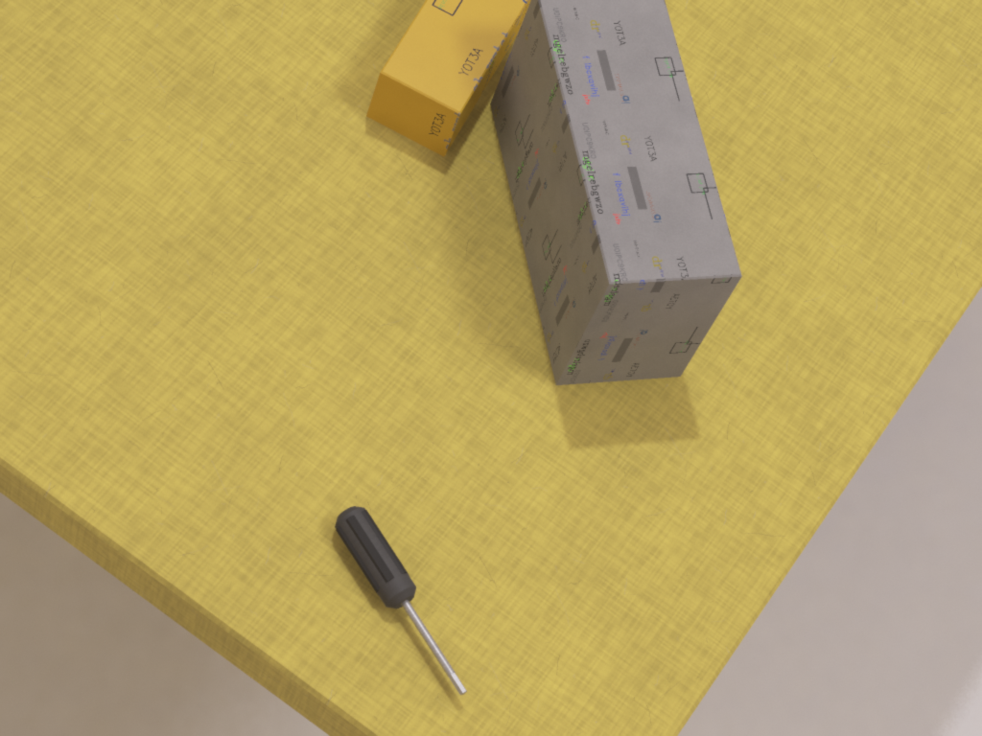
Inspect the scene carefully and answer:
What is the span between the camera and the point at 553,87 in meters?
1.124

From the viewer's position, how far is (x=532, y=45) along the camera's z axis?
1.150 m

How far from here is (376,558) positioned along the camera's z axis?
3.495 feet

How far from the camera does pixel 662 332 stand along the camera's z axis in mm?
1121

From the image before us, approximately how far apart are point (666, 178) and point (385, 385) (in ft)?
0.535

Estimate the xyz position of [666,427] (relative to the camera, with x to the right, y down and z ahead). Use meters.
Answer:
(0.084, 0.029, 1.153)

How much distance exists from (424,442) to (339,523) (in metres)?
0.067

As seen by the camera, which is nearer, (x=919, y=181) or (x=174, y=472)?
(x=174, y=472)

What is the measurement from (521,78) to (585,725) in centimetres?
31.8

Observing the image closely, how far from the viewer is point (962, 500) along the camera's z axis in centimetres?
193.3

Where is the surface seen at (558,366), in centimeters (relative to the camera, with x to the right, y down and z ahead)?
(3.2, -0.1, 114.4)

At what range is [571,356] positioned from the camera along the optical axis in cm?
112.5

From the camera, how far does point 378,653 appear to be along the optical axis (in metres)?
1.062

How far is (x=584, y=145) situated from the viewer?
1101 millimetres

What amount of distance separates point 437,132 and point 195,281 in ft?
0.479

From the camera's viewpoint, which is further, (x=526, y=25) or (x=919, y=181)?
(x=919, y=181)

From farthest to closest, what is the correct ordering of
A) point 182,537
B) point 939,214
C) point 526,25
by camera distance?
1. point 939,214
2. point 526,25
3. point 182,537
